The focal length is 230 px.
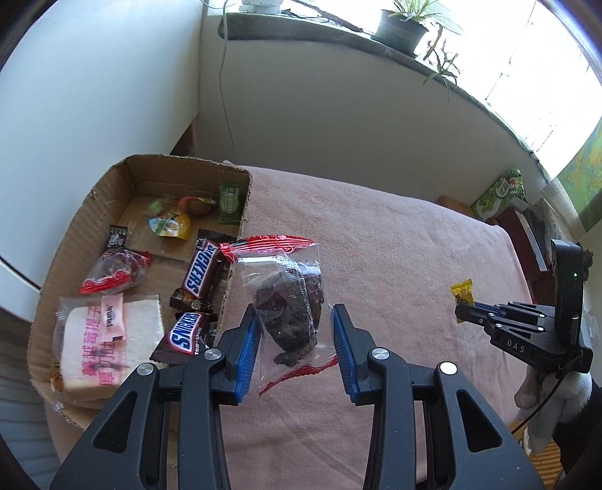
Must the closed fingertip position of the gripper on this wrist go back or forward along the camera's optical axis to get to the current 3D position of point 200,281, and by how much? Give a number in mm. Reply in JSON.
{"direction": "forward", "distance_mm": 57}

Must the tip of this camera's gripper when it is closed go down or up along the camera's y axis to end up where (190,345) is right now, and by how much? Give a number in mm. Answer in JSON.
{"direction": "down", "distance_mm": 26}

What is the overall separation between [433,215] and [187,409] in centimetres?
40.0

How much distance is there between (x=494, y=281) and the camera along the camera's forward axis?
0.302 meters

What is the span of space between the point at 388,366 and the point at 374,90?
66.2 centimetres

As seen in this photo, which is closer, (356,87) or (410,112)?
(356,87)

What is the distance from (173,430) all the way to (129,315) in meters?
0.106

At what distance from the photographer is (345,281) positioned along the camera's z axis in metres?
0.245

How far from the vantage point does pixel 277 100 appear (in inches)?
20.98

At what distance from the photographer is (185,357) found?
121mm

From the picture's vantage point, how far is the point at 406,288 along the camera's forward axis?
10.17 inches

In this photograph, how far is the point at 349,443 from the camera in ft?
0.515

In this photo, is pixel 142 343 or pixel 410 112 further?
pixel 410 112

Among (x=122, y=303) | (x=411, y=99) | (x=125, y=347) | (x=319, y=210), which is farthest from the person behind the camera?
(x=411, y=99)

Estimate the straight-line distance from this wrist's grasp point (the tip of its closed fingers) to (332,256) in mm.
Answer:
136

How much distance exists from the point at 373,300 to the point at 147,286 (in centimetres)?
23.7

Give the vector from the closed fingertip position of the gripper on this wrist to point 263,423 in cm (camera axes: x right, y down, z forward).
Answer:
(-2.8, 11.3, 2.5)

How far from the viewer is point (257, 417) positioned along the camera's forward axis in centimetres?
15.8

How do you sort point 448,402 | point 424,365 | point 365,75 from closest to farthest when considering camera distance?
point 448,402 < point 424,365 < point 365,75

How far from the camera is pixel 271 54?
42.0cm

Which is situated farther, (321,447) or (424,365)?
(424,365)

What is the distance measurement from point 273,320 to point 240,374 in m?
0.031

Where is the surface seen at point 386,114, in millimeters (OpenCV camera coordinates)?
(261, -396, 555)

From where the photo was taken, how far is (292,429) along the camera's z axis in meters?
0.156

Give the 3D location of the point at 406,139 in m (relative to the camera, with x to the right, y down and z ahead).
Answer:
(0.352, -0.355, 0.619)

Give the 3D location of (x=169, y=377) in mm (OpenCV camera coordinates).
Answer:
(-45, 45, 64)

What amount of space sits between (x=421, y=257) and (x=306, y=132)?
510mm
